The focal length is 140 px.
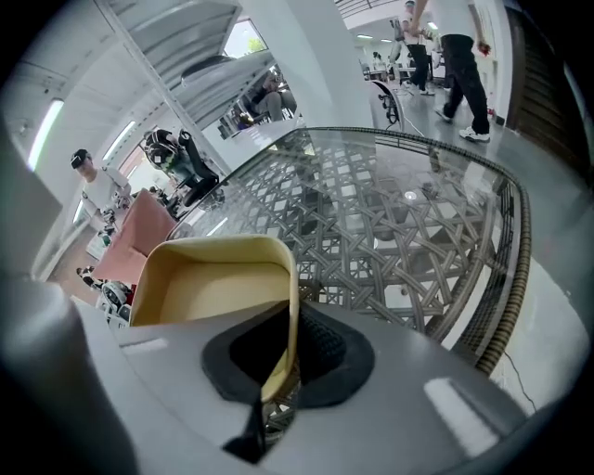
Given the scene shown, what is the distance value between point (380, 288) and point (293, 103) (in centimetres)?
192.7

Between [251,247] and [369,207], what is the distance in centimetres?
14.5

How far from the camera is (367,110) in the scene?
471mm

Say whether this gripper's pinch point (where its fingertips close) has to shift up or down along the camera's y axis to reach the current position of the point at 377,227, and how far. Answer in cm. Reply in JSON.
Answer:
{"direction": "up", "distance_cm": 6.1}

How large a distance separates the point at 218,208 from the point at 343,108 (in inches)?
22.85

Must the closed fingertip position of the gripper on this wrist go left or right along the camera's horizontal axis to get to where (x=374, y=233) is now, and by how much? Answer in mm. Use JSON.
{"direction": "right", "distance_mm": 95}

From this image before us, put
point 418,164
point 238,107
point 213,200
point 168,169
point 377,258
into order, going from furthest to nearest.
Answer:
point 238,107, point 168,169, point 213,200, point 418,164, point 377,258

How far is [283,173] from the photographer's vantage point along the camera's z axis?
0.307 meters

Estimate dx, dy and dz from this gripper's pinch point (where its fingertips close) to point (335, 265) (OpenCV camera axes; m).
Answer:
(0.050, -0.020, 0.036)

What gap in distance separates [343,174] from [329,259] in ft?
0.488

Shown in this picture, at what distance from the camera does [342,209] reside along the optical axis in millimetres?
179

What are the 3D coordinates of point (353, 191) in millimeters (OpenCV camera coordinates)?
(84, -61, 187)

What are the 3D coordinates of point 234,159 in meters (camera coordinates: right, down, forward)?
(-0.359, -0.456, 0.756)

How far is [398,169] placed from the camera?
171mm

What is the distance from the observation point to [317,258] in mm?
156

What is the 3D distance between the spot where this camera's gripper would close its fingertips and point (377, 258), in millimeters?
96

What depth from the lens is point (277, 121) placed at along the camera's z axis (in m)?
0.932

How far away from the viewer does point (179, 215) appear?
8.506ft

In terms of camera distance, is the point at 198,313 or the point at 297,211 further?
the point at 297,211

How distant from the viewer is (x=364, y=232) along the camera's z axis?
0.147 m

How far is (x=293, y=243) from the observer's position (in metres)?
0.182

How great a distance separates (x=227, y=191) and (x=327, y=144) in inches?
11.77

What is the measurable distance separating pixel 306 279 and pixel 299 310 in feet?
0.182

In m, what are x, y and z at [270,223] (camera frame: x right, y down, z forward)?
(-0.038, -0.019, 0.227)

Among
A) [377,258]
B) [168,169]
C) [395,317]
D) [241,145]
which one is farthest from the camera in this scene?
[168,169]

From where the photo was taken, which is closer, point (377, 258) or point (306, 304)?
point (306, 304)

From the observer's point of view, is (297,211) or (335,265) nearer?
(335,265)
